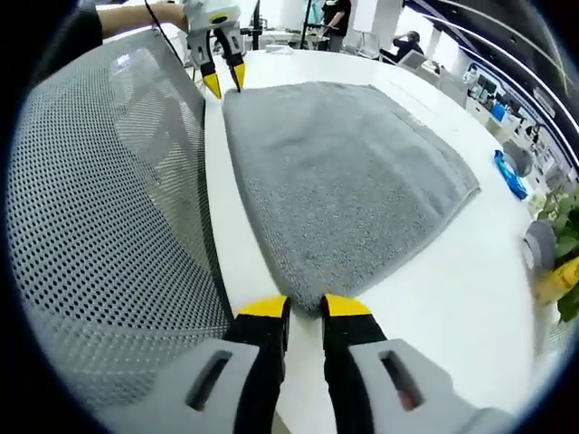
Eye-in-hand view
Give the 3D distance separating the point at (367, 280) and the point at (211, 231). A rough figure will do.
Roughly 0.14 m
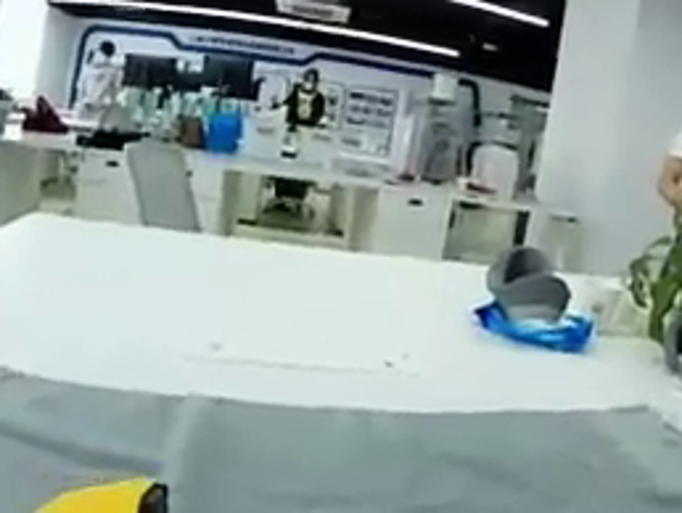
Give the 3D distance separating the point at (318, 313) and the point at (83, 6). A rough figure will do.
Roughly 6.41 m
